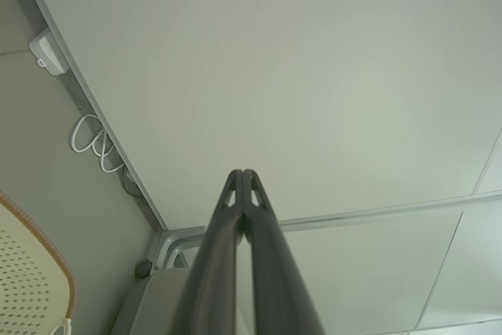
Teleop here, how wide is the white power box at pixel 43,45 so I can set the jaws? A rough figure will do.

0.06 m

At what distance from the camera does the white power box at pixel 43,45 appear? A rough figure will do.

0.54 m

